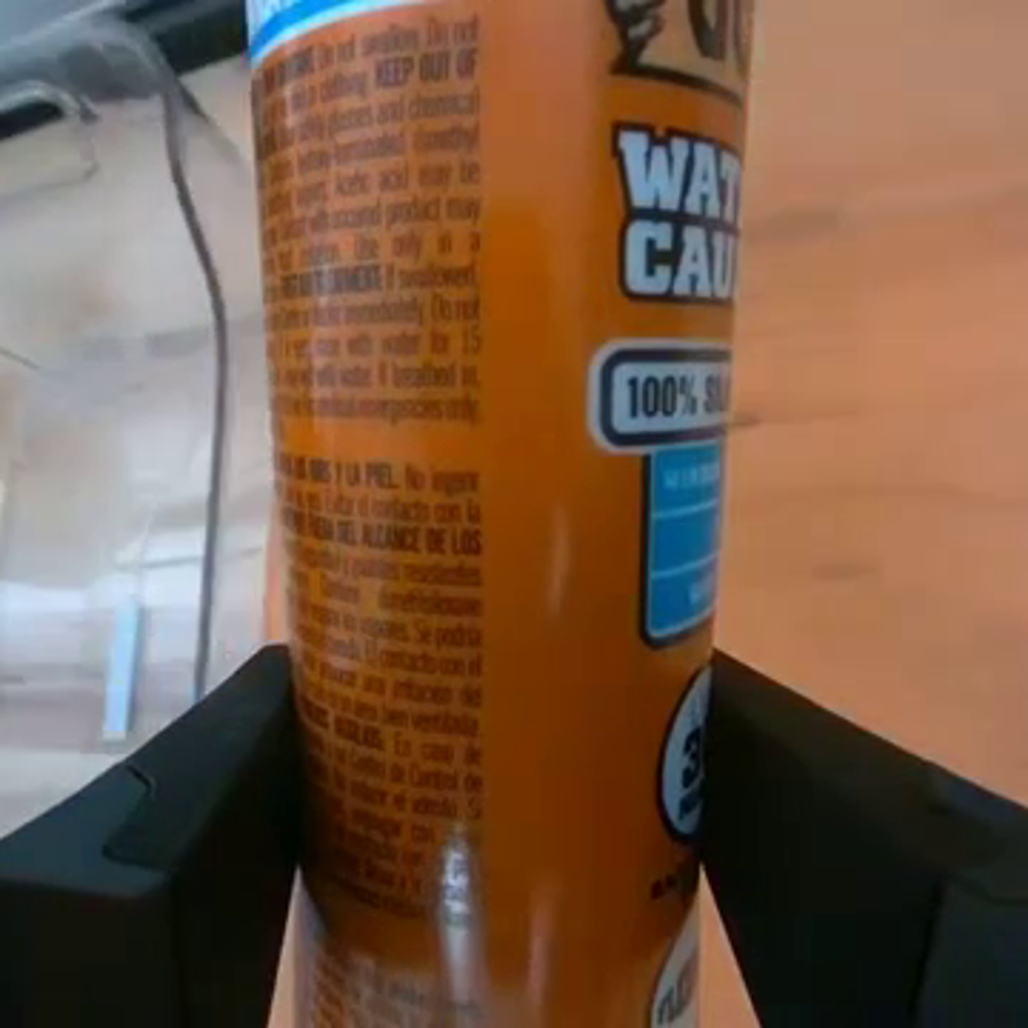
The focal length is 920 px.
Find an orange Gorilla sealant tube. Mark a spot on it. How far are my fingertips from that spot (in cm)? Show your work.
Where the fingertips would meet: at (489, 663), depth ≈ 10.9 cm
Orange Gorilla sealant tube: at (498, 138), depth ≈ 6.9 cm
Ahead = object depth - fingertip depth = 6.9 - 10.9 = -4.0 cm
Right of the fingertips ≈ -0.3 cm
Down from the fingertips ≈ -4.6 cm
Straight-line distance = sqrt(ahead^2 + right^2 + down^2) = sqrt((-4.0)^2 + (-0.3)^2 + (-4.6)^2) = 6.1 cm
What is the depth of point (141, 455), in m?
0.28
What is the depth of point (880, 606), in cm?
18.1
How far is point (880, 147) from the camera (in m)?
0.20
